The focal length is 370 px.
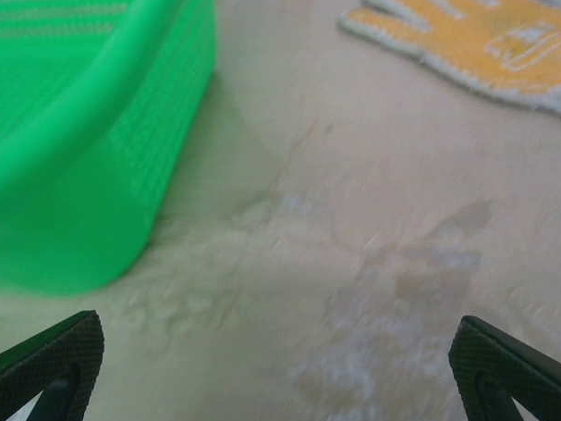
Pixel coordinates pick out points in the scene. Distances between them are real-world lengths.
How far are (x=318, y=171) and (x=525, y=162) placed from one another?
101 millimetres

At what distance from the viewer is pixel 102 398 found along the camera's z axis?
13.5 centimetres

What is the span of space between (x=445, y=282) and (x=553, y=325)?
3.8cm

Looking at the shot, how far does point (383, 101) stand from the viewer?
0.22m

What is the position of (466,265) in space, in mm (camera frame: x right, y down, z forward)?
(77, 23, 151)

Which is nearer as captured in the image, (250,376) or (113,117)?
(113,117)

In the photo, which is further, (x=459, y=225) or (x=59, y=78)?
(x=59, y=78)

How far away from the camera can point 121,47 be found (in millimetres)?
93

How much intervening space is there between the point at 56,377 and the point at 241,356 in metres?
0.07

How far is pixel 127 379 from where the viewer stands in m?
0.14

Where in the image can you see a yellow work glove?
(484, 38)

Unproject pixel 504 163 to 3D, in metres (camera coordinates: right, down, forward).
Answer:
(0.110, -0.023, 0.180)

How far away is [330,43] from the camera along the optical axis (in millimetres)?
263

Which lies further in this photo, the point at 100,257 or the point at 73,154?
the point at 100,257

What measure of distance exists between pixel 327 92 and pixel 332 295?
13.4 cm

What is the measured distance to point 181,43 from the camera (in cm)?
17.9

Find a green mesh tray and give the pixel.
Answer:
[120,120]

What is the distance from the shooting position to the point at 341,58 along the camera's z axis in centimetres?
24.9

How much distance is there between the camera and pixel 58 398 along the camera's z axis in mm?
81
